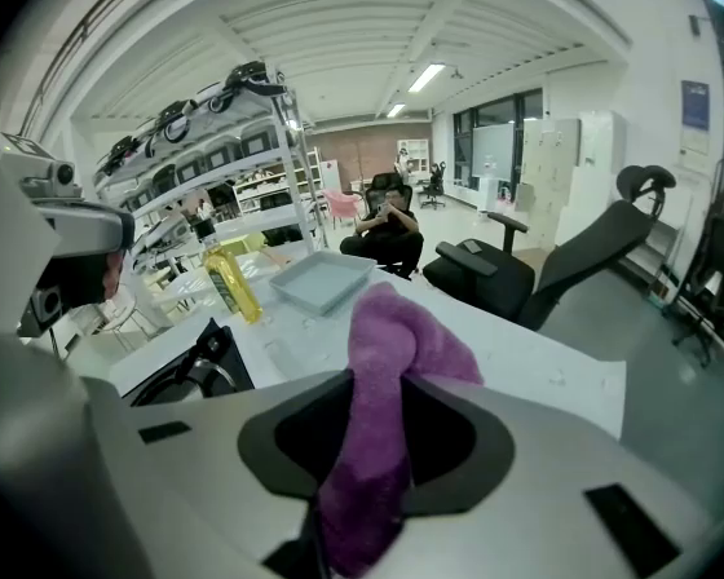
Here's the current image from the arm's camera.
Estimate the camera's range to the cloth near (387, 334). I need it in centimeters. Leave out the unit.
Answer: 10.4
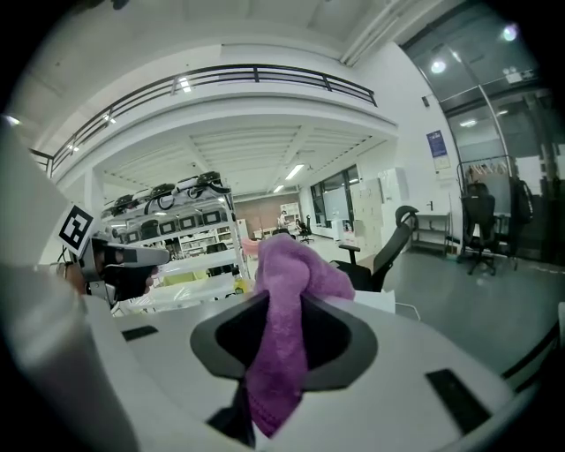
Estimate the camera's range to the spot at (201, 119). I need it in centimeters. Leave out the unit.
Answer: 111.3
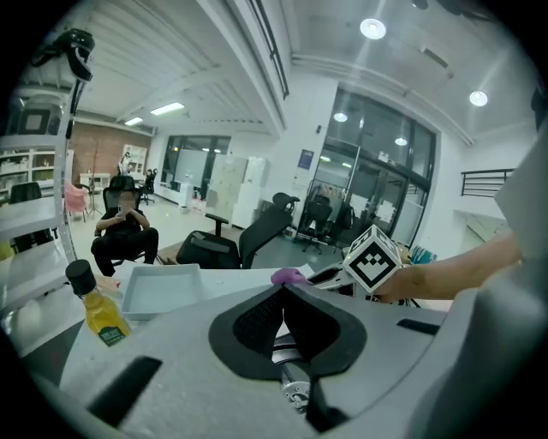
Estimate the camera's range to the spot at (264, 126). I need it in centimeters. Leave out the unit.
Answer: 282.8
